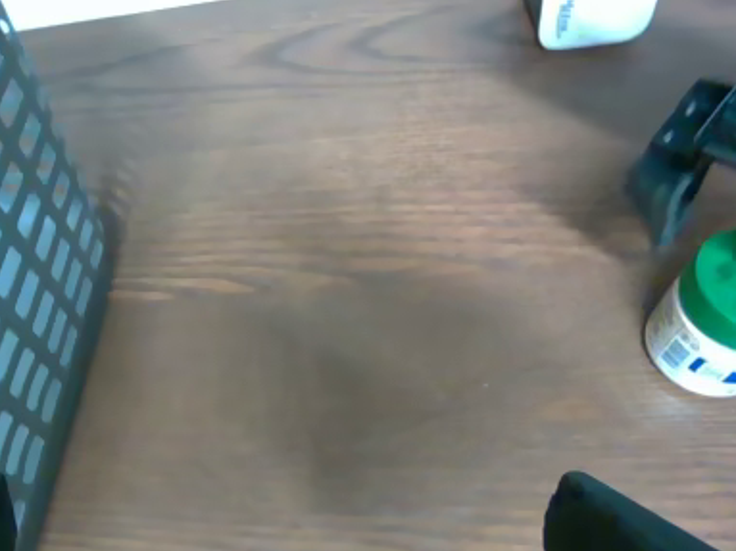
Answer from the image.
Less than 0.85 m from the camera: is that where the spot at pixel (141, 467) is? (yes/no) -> Yes
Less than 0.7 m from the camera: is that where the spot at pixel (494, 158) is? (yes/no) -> Yes
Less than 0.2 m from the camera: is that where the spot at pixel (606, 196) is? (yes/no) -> No
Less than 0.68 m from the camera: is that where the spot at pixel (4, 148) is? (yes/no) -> Yes
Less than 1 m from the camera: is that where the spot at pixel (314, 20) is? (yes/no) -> Yes
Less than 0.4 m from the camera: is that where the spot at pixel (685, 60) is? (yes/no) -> No
